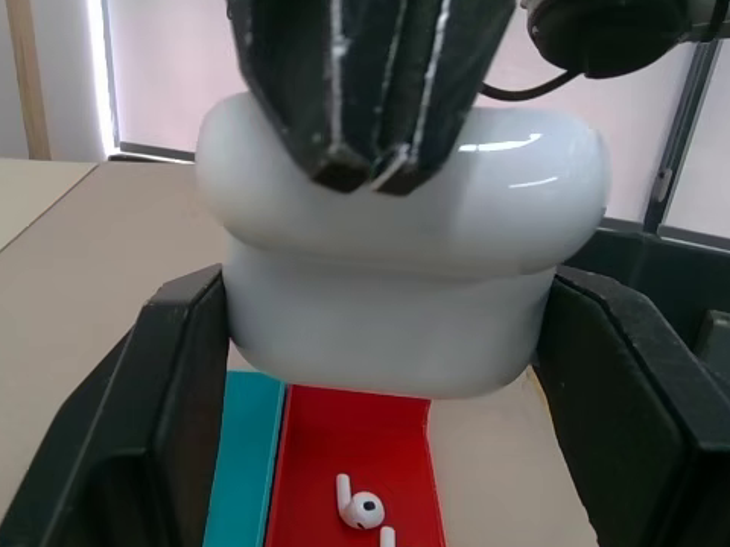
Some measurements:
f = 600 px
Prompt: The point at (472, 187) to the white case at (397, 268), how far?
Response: 1.5 cm

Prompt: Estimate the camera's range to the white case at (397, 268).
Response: 8.0 cm

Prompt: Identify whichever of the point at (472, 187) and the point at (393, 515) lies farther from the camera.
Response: The point at (393, 515)

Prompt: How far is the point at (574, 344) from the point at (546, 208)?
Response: 2.4 cm

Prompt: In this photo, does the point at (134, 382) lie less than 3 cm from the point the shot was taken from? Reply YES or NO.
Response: NO

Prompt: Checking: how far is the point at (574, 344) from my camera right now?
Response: 8.6 cm

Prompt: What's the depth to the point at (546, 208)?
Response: 7.2 cm

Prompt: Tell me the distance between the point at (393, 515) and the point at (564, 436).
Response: 19.7 cm

